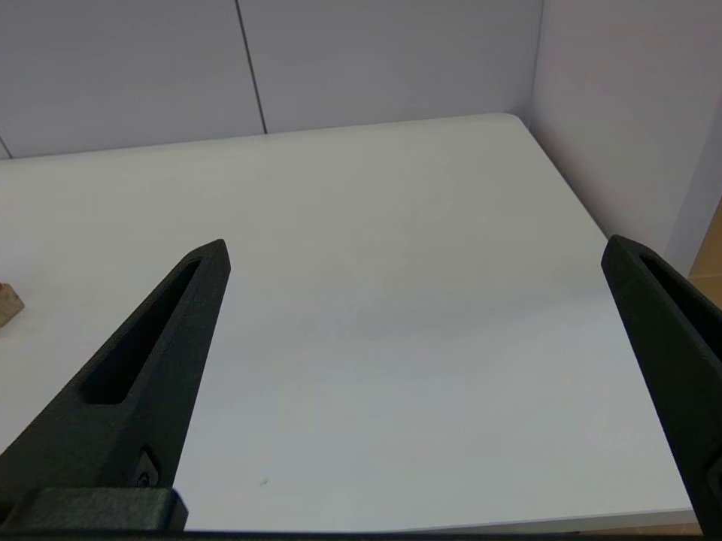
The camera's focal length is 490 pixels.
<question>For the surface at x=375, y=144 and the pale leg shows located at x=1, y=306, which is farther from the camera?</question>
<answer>the surface at x=375, y=144</answer>
